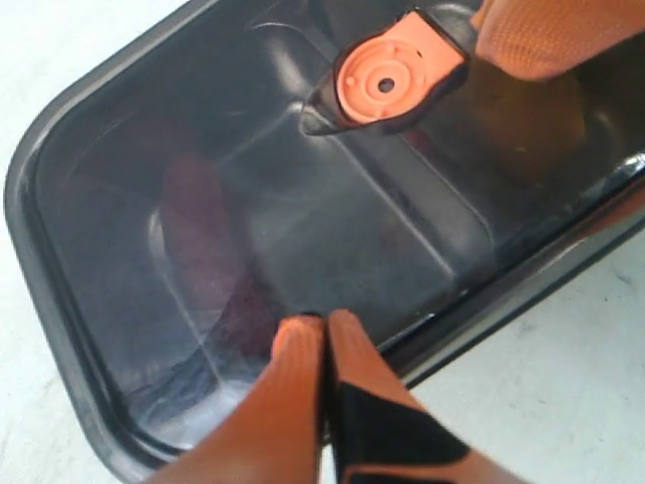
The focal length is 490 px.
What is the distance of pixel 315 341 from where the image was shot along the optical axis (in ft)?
0.325

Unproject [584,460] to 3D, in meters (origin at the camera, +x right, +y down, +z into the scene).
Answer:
(0.081, 0.074, 0.154)

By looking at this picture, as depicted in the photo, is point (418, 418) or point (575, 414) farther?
point (575, 414)

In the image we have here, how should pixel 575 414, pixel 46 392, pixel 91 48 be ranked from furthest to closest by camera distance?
pixel 91 48
pixel 46 392
pixel 575 414

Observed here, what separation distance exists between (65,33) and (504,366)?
0.264 meters

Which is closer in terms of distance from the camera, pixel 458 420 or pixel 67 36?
pixel 458 420

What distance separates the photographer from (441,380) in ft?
0.558

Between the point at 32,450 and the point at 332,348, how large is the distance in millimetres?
157

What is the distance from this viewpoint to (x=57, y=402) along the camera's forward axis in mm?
194

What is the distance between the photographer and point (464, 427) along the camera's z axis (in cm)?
16.4

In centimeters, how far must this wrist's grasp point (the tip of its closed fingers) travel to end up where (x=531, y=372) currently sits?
8.4

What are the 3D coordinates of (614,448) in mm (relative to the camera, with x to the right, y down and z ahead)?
(90, 70, 154)

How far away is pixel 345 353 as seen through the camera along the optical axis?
9.4cm

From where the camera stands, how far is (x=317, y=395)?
0.084m

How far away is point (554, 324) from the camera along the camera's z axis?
6.67 inches

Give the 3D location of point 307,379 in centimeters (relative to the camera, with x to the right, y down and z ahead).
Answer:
(-0.2, 2.8, 8.6)

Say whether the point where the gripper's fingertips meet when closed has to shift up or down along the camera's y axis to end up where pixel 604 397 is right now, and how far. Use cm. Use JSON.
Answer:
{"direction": "down", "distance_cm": 2.5}

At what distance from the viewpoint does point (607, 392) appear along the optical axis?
159 mm

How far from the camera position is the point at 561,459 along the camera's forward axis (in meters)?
0.155

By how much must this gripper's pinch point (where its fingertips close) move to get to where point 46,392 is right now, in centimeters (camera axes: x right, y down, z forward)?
(-10.9, 3.6, 7.7)

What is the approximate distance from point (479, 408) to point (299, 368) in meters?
0.101

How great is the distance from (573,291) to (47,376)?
0.657ft

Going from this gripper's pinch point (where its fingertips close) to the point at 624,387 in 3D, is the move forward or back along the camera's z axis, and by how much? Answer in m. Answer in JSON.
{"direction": "forward", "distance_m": 0.039}

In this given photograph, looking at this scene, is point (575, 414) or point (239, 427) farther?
point (575, 414)

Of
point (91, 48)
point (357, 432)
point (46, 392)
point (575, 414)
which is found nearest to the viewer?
point (357, 432)

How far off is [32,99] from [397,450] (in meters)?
0.260

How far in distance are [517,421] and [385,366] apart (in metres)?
0.095
